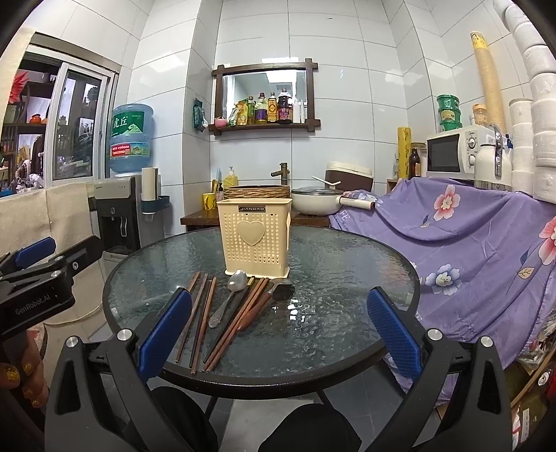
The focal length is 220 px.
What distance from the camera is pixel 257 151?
1.445 meters

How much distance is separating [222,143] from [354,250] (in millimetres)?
1245

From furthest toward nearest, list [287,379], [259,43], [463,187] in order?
[259,43] > [463,187] > [287,379]

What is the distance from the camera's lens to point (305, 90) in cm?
132.0

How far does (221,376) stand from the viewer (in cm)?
18.7

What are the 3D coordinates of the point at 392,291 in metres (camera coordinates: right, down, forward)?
(0.218, 0.125, 0.359)

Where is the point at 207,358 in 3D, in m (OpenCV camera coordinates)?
(-0.085, 0.158, 0.216)

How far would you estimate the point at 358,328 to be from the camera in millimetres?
270

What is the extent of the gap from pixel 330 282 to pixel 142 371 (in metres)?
0.397

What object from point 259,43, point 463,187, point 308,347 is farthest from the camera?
point 259,43

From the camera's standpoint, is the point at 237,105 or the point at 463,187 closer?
the point at 463,187

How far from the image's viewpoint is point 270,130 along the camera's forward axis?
1406mm

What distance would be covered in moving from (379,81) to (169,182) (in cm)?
162.1

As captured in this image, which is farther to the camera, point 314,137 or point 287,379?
point 314,137

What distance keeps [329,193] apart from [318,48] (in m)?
1.194

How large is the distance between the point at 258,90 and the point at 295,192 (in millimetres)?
868

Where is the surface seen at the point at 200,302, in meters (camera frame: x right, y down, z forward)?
(-0.132, 0.130, 0.339)

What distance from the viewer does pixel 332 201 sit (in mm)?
1041

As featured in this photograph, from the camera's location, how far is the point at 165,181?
1.136 meters

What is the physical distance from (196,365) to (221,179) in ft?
4.677

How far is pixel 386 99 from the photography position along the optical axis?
4.142 feet

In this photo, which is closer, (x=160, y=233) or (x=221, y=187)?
(x=160, y=233)

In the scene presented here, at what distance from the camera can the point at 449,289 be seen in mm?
525
